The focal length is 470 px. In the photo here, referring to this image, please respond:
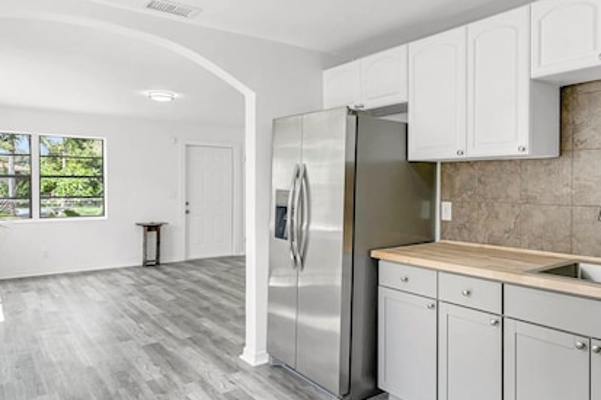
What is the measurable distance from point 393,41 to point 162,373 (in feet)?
9.71

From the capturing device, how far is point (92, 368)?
3.69 metres

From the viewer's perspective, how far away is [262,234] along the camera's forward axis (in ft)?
11.8

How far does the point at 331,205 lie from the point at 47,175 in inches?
240

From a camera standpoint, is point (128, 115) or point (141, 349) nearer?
point (141, 349)

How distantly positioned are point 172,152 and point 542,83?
702 centimetres

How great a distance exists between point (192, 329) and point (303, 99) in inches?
94.3

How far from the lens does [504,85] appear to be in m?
2.35

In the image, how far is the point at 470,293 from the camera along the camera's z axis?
2273 millimetres

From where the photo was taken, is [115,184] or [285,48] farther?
[115,184]

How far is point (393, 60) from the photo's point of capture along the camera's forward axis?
3.06 meters

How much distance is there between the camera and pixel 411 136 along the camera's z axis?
2953mm

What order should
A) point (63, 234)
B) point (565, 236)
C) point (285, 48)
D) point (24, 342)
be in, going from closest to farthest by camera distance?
point (565, 236) → point (285, 48) → point (24, 342) → point (63, 234)

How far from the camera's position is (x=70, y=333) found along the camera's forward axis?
4.59 meters

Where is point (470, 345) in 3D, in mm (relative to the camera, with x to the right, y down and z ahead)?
(863, 735, 2288)

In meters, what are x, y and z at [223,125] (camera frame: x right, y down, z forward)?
(-1.37, -1.37, 8.75)

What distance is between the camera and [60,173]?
7655 mm

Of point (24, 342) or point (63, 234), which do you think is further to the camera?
point (63, 234)

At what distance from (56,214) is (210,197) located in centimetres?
235

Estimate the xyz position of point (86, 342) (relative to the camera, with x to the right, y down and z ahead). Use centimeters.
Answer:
(-178, 120, 432)

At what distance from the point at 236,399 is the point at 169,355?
1.05m

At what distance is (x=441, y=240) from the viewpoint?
323 centimetres

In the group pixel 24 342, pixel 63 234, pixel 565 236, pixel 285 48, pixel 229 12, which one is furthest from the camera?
pixel 63 234
